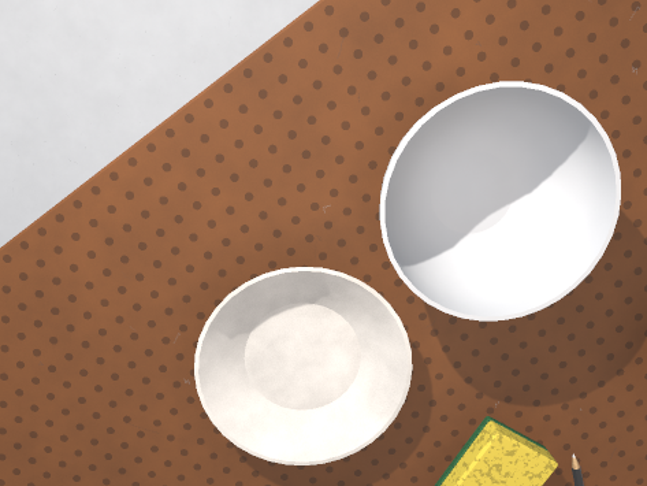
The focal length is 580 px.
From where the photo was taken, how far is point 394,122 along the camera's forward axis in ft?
1.29

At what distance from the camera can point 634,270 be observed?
43.2 cm

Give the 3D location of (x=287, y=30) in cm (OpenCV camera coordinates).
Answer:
(-2.3, -13.6, 37.4)

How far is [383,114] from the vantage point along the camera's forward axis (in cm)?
39.1

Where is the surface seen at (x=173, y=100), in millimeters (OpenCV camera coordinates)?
(-336, -317, 1284)

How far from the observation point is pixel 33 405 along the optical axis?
1.402 ft

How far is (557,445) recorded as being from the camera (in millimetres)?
466

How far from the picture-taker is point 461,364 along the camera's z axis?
442 mm

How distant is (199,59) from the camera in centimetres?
126.6

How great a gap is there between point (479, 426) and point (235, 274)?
224 mm

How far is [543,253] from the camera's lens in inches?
15.62
